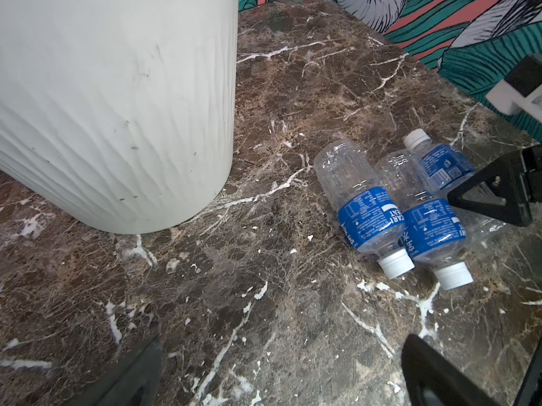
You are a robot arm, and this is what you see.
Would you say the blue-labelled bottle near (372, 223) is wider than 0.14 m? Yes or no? no
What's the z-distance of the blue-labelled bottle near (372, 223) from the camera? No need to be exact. 0.26 m
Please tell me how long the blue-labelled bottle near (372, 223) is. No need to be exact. 0.16 m
